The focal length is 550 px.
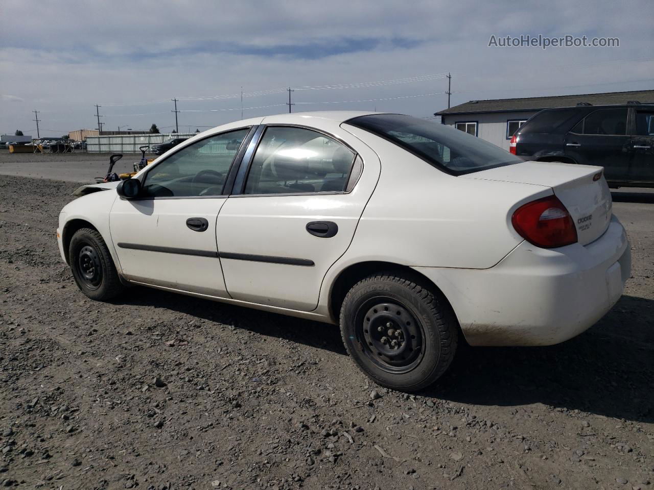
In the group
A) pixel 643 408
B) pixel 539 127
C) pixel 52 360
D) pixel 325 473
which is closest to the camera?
pixel 325 473

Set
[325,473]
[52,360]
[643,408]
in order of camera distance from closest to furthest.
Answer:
1. [325,473]
2. [643,408]
3. [52,360]

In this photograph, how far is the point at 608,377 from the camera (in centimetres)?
313

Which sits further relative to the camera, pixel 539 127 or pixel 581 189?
pixel 539 127

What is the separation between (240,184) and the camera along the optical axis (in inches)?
144

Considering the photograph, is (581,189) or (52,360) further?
(52,360)

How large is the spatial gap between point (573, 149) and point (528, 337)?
8.46 meters

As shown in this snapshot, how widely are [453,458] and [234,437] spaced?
3.42ft

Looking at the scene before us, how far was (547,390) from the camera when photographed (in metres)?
3.04

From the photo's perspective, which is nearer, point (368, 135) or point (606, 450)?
point (606, 450)

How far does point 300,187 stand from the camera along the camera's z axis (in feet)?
11.2

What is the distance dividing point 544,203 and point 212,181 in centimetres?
225

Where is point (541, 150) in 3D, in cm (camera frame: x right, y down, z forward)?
(399, -176, 1021)

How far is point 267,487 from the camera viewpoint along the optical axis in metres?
2.29

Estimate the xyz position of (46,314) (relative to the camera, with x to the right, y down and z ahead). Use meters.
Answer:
(-2.27, 0.57, 4.45)

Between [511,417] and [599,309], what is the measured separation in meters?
0.71

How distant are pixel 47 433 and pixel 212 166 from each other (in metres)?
2.02

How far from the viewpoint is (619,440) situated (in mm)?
2557

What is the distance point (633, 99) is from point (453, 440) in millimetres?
30008

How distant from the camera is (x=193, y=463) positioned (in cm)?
246

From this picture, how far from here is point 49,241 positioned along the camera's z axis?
7301 mm

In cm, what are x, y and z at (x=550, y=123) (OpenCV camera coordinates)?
(418, -227, 1029)

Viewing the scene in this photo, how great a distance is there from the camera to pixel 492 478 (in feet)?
7.63
